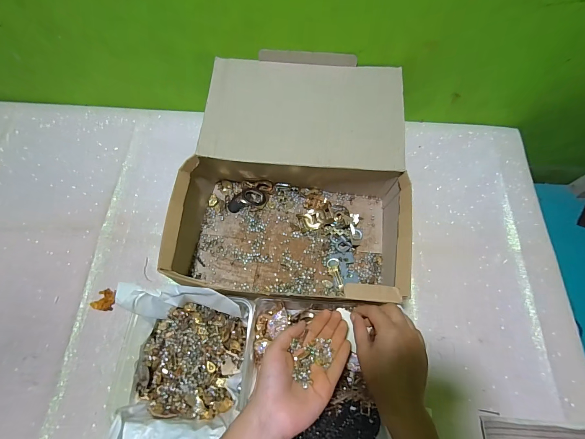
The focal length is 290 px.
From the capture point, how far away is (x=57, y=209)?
0.518 metres

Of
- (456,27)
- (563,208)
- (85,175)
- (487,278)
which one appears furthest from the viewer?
(563,208)

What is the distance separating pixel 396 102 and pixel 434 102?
0.448 feet

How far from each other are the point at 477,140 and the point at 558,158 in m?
0.259

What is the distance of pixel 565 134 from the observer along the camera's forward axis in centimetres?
63.1

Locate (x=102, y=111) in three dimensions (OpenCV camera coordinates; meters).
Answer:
(-0.391, -0.223, 0.605)

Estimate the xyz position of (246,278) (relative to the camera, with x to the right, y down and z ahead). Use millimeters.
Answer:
(-75, 97, 478)

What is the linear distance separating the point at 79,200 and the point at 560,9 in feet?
2.623

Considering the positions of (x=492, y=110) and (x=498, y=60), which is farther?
(x=492, y=110)

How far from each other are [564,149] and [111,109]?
3.223ft

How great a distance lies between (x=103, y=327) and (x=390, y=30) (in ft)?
2.087

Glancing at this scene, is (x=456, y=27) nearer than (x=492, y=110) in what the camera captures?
Yes

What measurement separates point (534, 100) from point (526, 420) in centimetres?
52.3

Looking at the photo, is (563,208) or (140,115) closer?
(140,115)

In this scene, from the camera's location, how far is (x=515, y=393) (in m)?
0.416

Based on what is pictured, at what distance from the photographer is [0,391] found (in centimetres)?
42.0

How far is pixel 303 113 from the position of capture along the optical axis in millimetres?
477

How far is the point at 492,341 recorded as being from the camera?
1.454ft

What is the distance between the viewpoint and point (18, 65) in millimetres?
534

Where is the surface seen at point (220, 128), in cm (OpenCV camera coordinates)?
(-11.4, -14.3, 46.2)

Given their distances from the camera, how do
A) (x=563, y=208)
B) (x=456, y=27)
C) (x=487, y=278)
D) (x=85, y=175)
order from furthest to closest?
(x=563, y=208) → (x=85, y=175) → (x=487, y=278) → (x=456, y=27)

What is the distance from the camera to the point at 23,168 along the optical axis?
0.550 metres

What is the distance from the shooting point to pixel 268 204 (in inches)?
20.81
